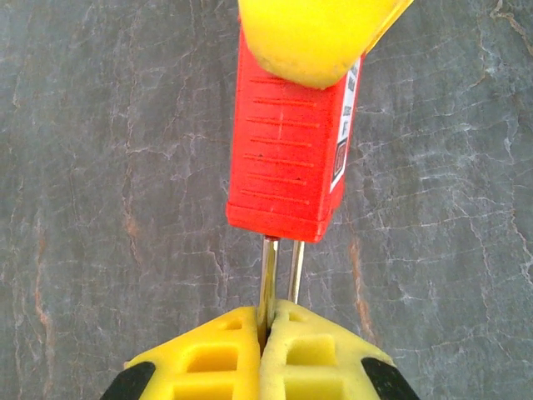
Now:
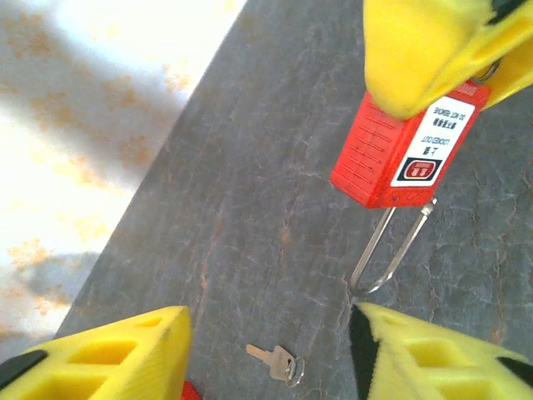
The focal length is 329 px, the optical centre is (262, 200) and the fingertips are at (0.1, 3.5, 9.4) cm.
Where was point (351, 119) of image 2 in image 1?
[169, 80]
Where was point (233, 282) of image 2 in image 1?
[83, 300]
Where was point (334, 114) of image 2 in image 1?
[148, 77]
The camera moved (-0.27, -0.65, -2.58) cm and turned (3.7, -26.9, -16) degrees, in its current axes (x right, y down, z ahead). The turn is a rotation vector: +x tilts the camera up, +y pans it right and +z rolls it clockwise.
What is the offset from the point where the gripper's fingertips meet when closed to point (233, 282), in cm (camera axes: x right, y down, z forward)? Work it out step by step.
Same point in image 1: (83, 300)
Lens distortion: small
Corrected for the turn = (83, 300) rotated by (-3.7, 26.9, 16) degrees = (229, 281)
Disparity in x = 229 - 233 = -4 px, too small to triangulate
Estimated depth ≈ 32.1 cm
Right of the camera = (x - centre x) * depth / focal length = (233 - 262) * 32.1 / 329 = -2.8 cm
Down from the camera = (y - centre y) * depth / focal length = (282 - 200) * 32.1 / 329 = 8.0 cm
From the fingertips = (right, down, depth) - fingertips = (-2.8, 8.0, 32.1) - (0.1, 3.5, 9.4) = (-2.9, 4.5, 22.7) cm
Is that point where the fingertips would close? no
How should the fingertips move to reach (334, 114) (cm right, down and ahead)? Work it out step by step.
Same point in image 1: (148, 77)
Lens distortion: small
Corrected for the turn = (148, 77) rotated by (-3.7, 26.9, 16) degrees = (339, 99)
Disparity in y = 99 - 114 = -15 px
Pixels from centre = 99 - 200 = -101 px
Depth = (focal length * move down - pixels from centre * move ahead) / disparity = (329 * (-0.65) - (-101) * (-2.58)) / (-15) = (-213.85 - 260.58) / (-15) = -474.43 / (-15) = 31.6 cm
Right of the camera = (x - centre x) * depth / focal length = (334 - 262) * 31.6 / 329 = 6.9 cm
Down from the camera = (y - centre y) * depth / focal length = (114 - 200) * 31.6 / 329 = -8.3 cm
From the fingertips = (right, down, depth) - fingertips = (6.9, -8.3, 31.6) - (0.1, 3.5, 9.4) = (6.8, -11.8, 22.2) cm
Is that point where the fingertips would close? no
